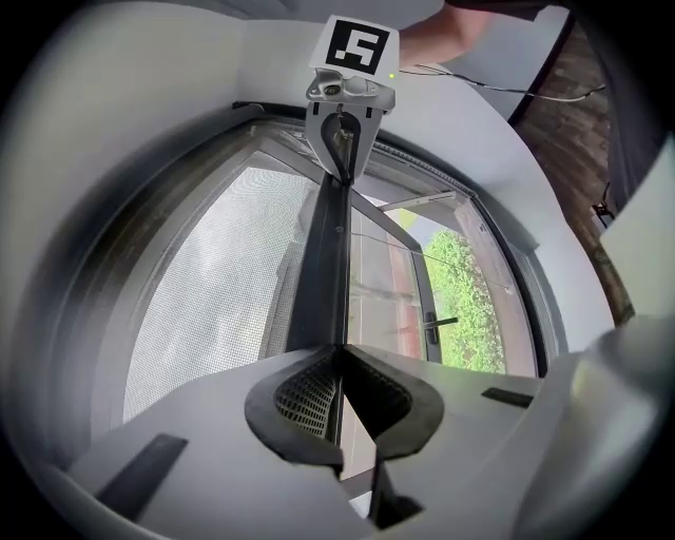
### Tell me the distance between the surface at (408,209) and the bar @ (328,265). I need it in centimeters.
roughly 59.0 cm

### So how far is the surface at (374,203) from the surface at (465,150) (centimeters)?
That's roughly 37.7 cm.

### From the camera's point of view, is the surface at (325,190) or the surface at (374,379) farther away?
the surface at (325,190)

